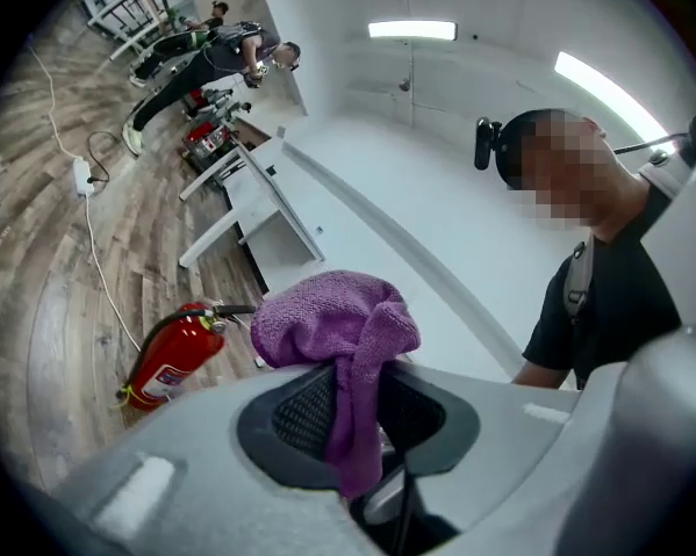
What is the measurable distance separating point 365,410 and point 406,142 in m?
2.76

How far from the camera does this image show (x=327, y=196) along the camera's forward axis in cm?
200.1

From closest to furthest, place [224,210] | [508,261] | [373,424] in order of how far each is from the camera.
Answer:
[373,424] < [508,261] < [224,210]

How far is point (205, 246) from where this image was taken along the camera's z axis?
830 millimetres

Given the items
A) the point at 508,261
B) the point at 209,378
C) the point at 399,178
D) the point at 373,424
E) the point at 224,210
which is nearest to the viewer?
the point at 373,424

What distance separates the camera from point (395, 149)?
191.6cm

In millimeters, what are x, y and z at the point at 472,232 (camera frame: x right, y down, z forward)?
(1122, -409, 1369)

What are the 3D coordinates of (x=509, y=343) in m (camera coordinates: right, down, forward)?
(1.265, 0.518, 1.045)

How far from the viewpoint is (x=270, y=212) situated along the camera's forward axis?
6.853ft

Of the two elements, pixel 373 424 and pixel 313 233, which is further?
pixel 313 233

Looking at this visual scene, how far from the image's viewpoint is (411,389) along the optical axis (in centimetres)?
6.7

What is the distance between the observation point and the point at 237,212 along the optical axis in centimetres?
83.2

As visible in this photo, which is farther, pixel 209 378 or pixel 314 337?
pixel 209 378

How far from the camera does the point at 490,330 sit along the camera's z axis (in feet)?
3.86

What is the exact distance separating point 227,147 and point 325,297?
170.03 inches

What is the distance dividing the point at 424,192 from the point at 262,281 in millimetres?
1923

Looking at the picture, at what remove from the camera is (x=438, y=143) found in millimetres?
1847

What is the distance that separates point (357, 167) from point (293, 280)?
1.51 metres

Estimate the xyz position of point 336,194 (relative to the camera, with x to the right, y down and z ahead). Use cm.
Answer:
(-14.1, -100.5, 199.1)

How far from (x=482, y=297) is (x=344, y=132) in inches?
111.98

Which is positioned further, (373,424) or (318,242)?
(318,242)

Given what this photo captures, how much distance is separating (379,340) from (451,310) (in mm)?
1510

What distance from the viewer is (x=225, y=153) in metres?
2.64
